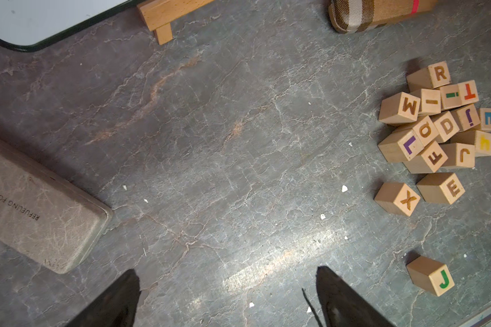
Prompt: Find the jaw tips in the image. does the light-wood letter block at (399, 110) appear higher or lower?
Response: Higher

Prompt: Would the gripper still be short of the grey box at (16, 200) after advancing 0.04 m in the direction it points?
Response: Yep

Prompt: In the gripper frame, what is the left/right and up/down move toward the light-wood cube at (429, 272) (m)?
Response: 0.268 m to the right, then 0.141 m down

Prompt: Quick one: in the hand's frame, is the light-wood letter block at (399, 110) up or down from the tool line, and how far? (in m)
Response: 0.039 m up

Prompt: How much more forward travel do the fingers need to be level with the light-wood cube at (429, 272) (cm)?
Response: Approximately 10.5 cm

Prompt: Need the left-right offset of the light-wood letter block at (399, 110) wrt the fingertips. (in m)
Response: 0.227 m to the right

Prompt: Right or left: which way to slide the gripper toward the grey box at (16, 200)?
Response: Left

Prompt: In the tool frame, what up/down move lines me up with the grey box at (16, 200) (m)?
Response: 0.024 m down

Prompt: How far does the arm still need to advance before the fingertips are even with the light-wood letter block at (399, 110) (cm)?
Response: Approximately 19.6 cm

